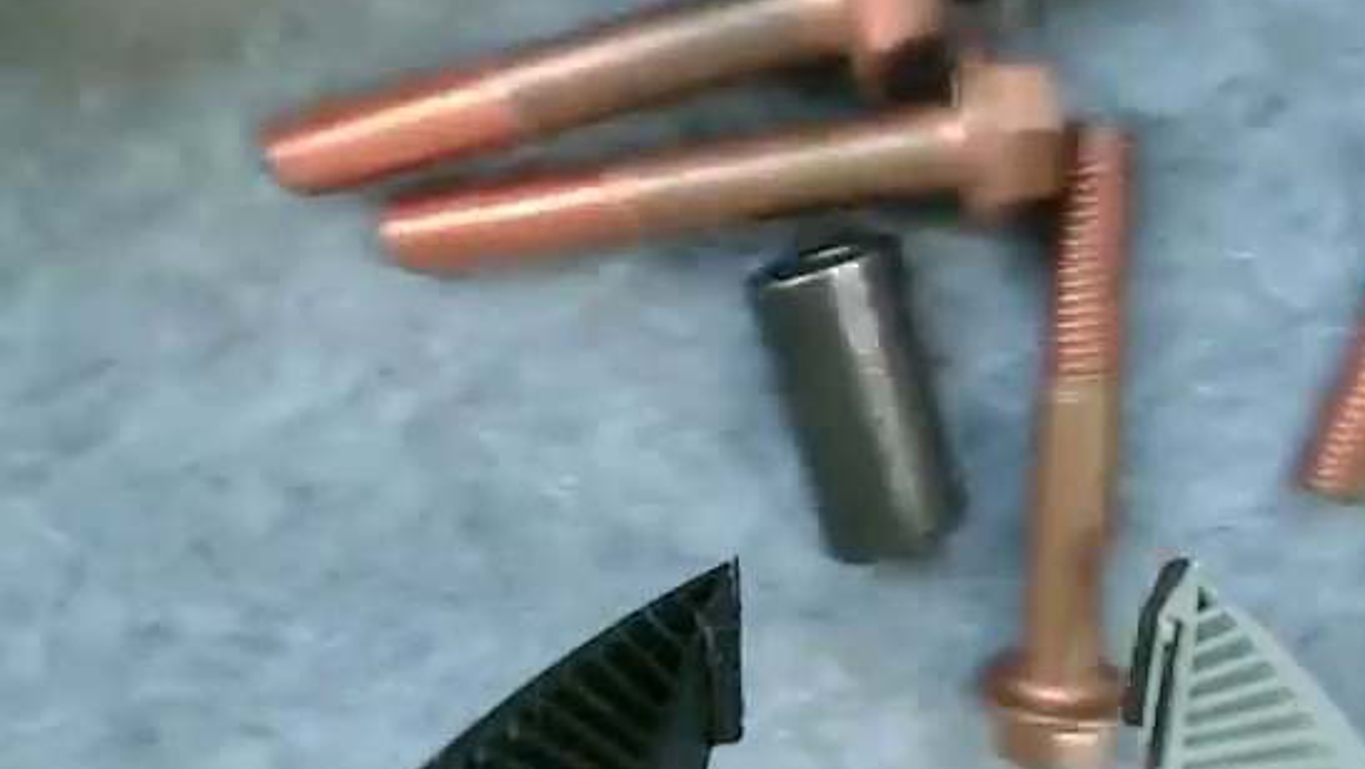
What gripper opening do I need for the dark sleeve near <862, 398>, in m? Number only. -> 0.016
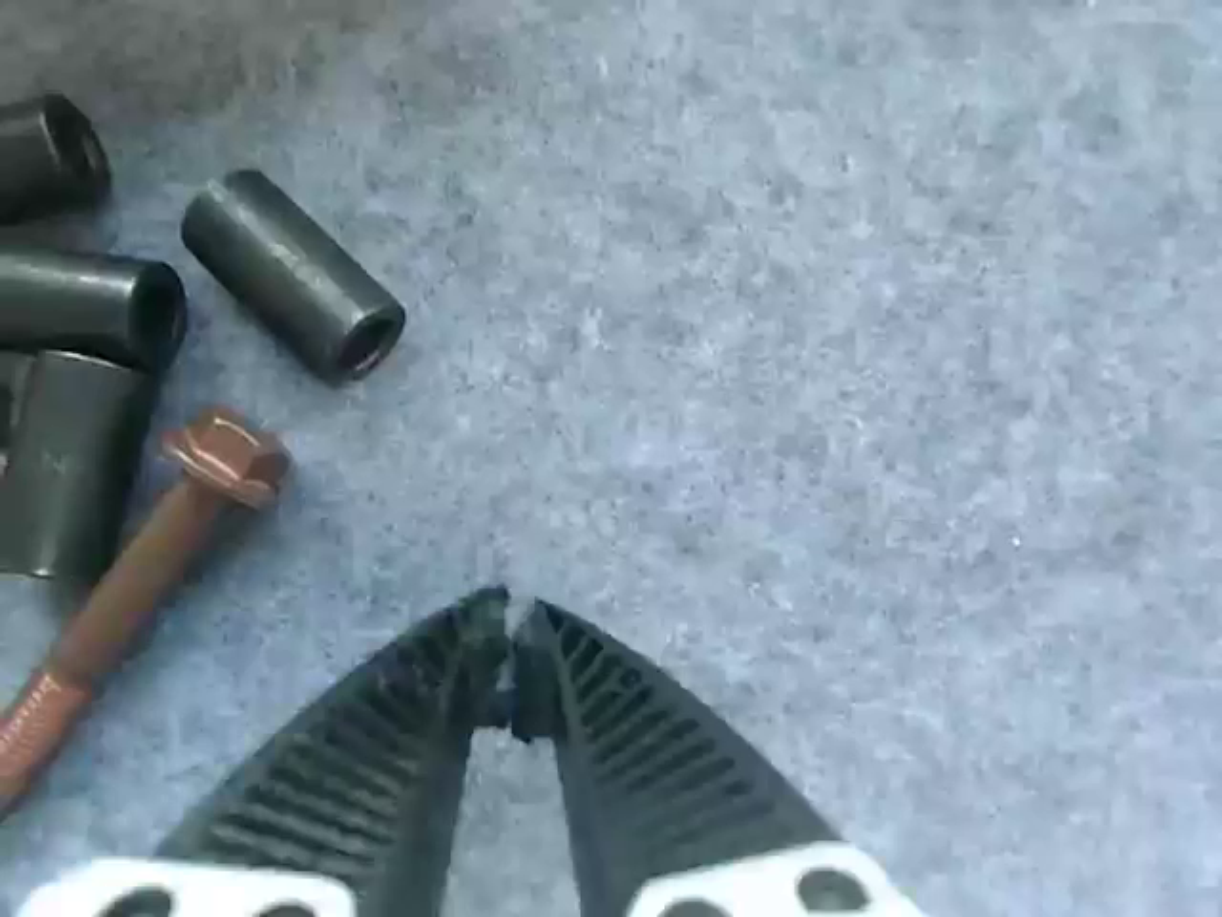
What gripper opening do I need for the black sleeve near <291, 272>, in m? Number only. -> 0.017
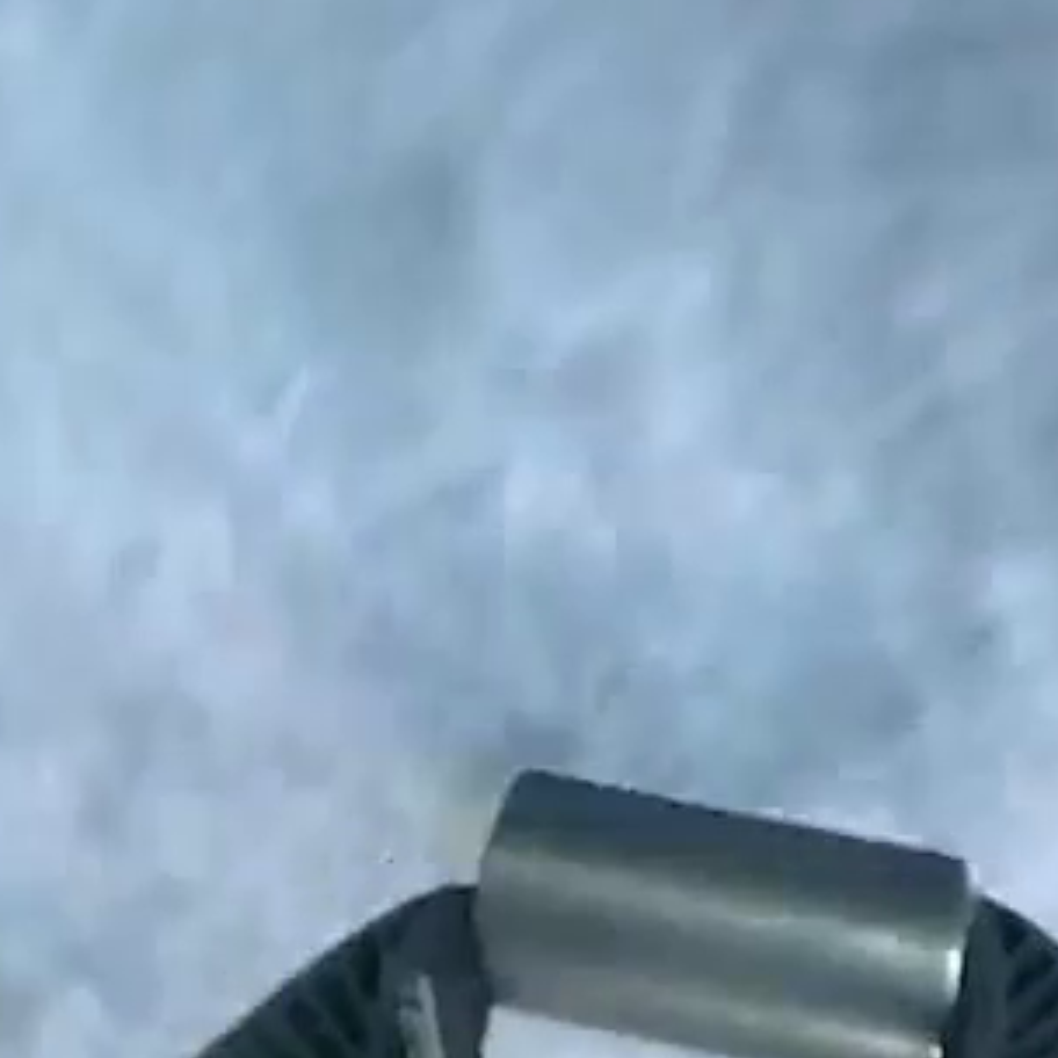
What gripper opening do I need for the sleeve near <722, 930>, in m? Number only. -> 0.018
